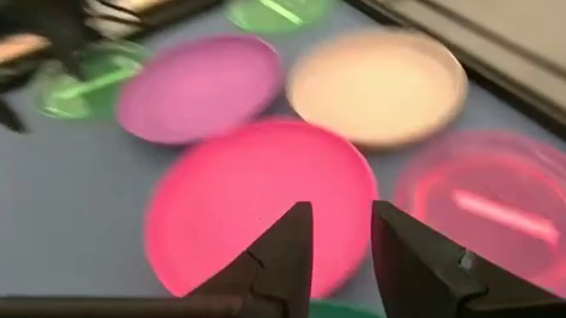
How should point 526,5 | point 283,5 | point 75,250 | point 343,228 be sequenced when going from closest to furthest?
point 343,228 < point 75,250 < point 283,5 < point 526,5

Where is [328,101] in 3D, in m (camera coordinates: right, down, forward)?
(0.050, -0.062, 0.424)

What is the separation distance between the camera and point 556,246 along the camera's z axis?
277 millimetres

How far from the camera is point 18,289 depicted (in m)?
0.34

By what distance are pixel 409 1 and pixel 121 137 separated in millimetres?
1955

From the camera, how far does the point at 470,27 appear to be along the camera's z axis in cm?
181.1

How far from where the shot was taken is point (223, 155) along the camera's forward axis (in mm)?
381

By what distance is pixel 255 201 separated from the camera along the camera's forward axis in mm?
357

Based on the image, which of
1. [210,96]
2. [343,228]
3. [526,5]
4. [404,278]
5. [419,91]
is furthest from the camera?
[526,5]

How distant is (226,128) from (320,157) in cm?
11.5

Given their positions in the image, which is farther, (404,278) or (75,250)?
(75,250)

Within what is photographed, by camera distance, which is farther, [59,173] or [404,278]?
[59,173]

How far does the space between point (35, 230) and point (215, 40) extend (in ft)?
0.97

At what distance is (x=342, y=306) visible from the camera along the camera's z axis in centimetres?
26.3

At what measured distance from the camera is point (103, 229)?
1.213ft

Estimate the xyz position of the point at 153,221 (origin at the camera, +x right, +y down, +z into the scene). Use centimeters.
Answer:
(-10.7, 5.1, 33.3)

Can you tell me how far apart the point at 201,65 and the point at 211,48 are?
2.8cm

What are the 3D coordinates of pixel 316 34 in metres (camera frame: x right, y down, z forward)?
(0.045, -0.164, 0.515)

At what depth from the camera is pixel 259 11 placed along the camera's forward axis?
0.56 m

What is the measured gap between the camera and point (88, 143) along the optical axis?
0.45m

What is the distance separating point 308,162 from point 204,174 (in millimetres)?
97

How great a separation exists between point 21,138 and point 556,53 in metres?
1.93
